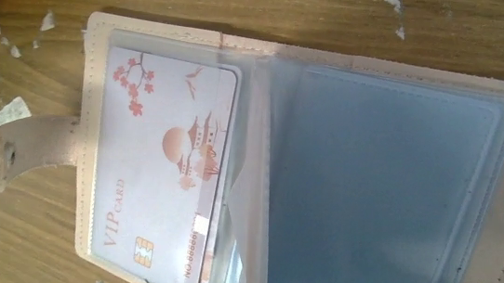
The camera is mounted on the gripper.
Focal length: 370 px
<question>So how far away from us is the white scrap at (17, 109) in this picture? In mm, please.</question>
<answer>Approximately 170 mm.</answer>
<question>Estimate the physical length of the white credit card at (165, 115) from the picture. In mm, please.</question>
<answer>Approximately 87 mm.</answer>
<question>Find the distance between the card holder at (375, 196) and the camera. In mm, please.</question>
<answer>Approximately 110 mm.</answer>
